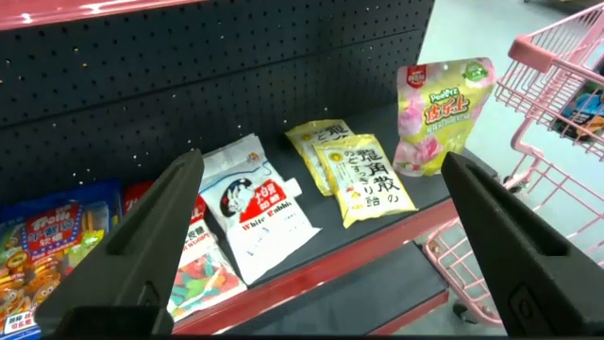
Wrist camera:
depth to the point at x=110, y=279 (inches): 2.8
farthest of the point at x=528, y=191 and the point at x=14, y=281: point at x=528, y=191
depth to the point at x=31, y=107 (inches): 16.9
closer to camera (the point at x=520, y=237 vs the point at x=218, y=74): point at x=520, y=237
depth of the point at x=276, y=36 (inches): 20.5
